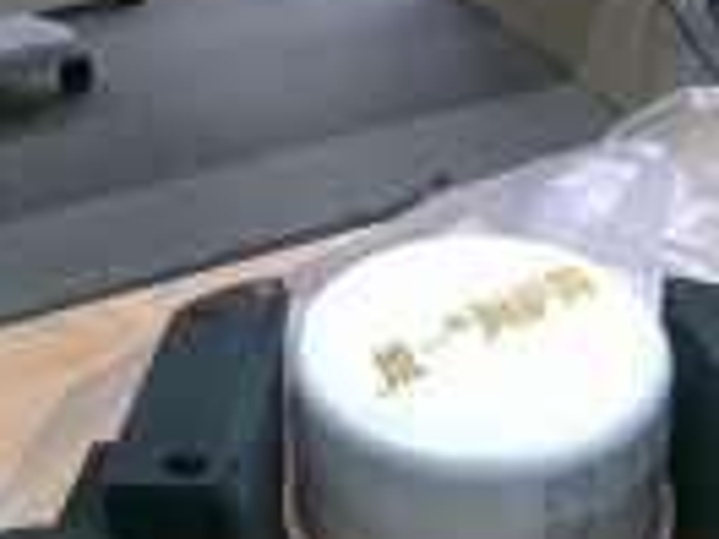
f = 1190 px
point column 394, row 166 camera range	1.64 meters.
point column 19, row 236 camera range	1.52 meters.
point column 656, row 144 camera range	0.25 meters.
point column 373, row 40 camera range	1.96 meters.
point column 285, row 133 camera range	1.71 meters.
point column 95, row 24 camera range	2.04 meters.
